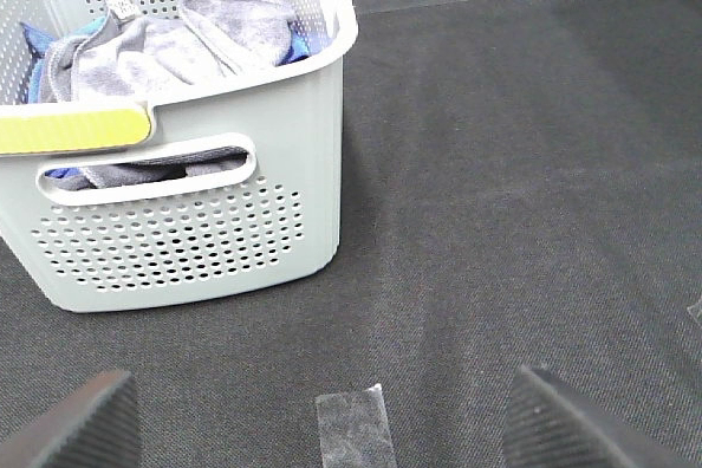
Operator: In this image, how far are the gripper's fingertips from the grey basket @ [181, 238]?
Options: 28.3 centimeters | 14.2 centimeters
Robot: 28.3 centimeters
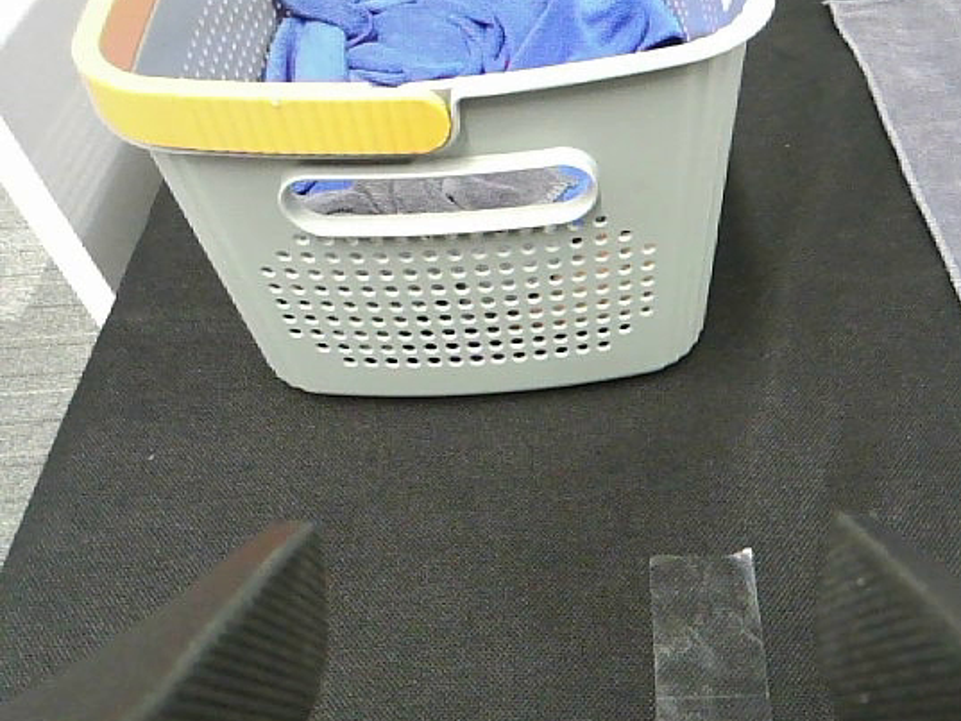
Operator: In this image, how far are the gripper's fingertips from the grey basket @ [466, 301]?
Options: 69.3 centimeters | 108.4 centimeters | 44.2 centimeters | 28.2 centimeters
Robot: 28.2 centimeters
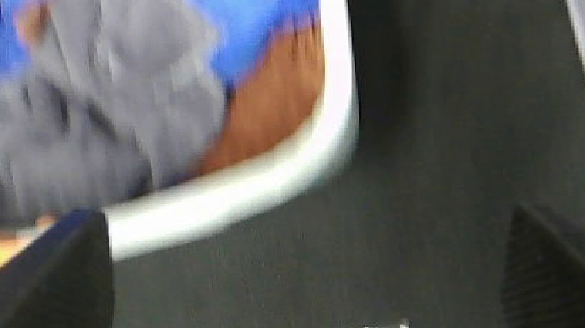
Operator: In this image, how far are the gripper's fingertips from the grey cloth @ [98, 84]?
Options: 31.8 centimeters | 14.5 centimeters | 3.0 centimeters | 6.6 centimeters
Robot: 31.8 centimeters
